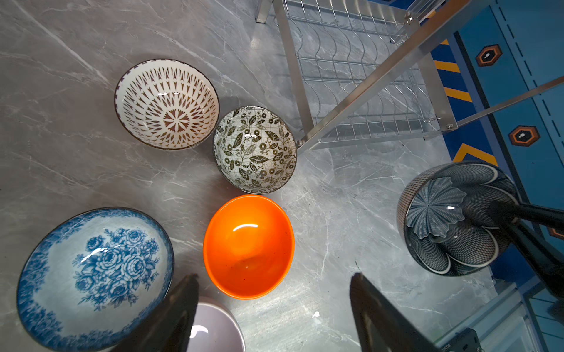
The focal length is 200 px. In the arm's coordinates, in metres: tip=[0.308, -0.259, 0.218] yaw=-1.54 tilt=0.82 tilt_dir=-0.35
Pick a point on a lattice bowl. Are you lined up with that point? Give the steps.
Lattice bowl: pixel (167, 103)
Spot straight below the gripper: (225, 253)
Error right in the image ≈ -0.091 m
Error up in the image ≈ 0.188 m
Image right, in the arm's axes = (cos(yaw), sin(yaw)) = (cos(-1.54), sin(-1.54)) = (0.031, -1.000)
Image up, in the arm's axes = (-sin(yaw), cos(yaw)) = (1.000, 0.031)
Move = error right · image right + error up · image up = -0.091 · (0.031, -1.000) + 0.188 · (1.000, 0.031) = (0.185, 0.097) m
Target = tip + move = (0.308, -0.259) + (0.185, 0.097) = (0.493, -0.162) m
Distance to move = √(0.185² + 0.097²) = 0.209 m
Lined up (within 0.02 m)? 0.209 ≥ 0.02, so no
